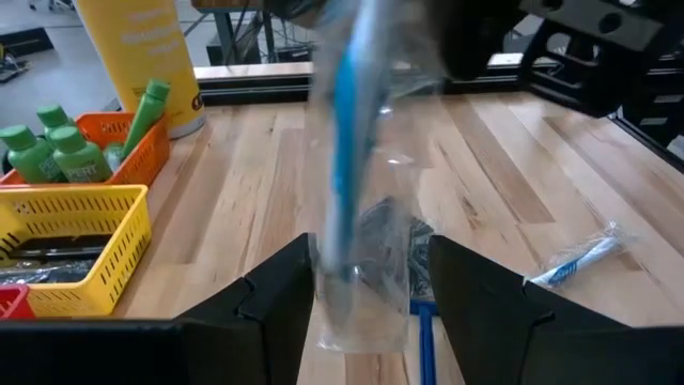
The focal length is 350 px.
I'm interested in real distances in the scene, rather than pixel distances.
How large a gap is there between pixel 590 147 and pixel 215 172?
48.3 cm

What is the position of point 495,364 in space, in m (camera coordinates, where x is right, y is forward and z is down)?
(0.031, 0.070, 0.035)

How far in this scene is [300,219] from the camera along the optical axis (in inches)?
14.23

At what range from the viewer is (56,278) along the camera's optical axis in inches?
11.59

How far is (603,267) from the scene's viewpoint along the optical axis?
0.993 feet

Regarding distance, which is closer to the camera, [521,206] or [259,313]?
[259,313]

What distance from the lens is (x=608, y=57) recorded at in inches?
4.83

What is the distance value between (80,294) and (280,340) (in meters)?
0.255

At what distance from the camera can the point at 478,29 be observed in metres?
0.111

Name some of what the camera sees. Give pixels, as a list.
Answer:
- clear-wrapped blue toothbrush [347,139]

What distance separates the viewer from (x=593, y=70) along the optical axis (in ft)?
0.415

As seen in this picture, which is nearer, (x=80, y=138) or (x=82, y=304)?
(x=82, y=304)

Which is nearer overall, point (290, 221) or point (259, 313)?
point (259, 313)

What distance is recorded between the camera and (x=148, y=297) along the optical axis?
293mm

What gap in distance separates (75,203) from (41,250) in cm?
5.5

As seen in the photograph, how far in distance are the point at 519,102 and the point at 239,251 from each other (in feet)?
1.593

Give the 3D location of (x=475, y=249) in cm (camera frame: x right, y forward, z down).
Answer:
(12.2, 32.4, 5.1)

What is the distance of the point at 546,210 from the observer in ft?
1.184
